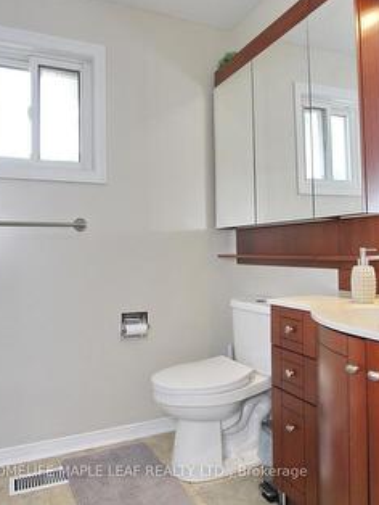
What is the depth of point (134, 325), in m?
2.131
